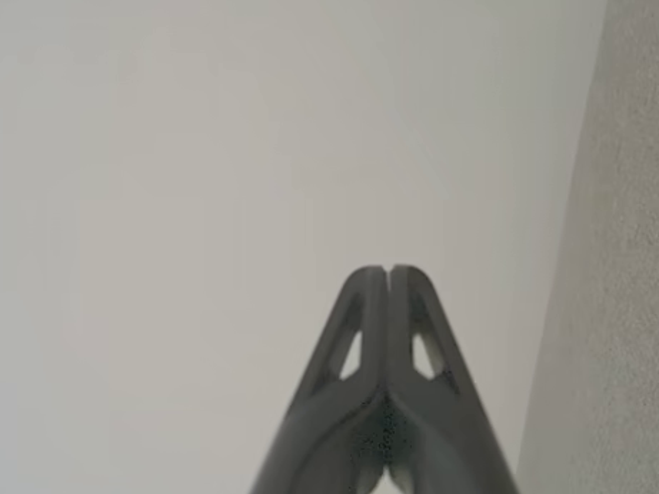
Operator: Which object has the greater depth, the spot at pixel <115, 299> or the spot at pixel <611, 324>?
Robot: the spot at pixel <115, 299>
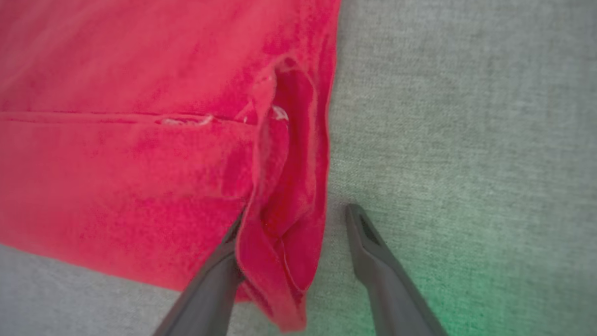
Operator: Which object has the greater depth, the spot at pixel <225, 277> or the spot at pixel <383, 23>?
Robot: the spot at pixel <383, 23>
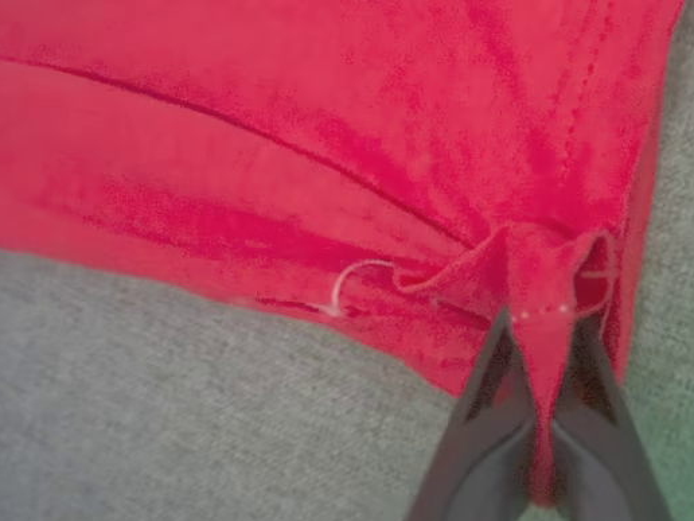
Operator: Which object has the greater depth, the spot at pixel <691, 207> or the spot at pixel <301, 454>?
Robot: the spot at pixel <301, 454>
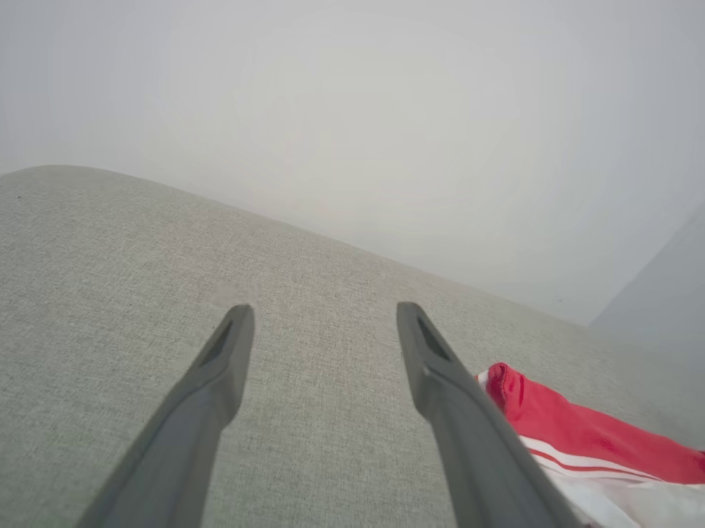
Operator: Which object has the greater depth, the spot at pixel <234, 288> or the spot at pixel <136, 195>?
Robot: the spot at pixel <136, 195>
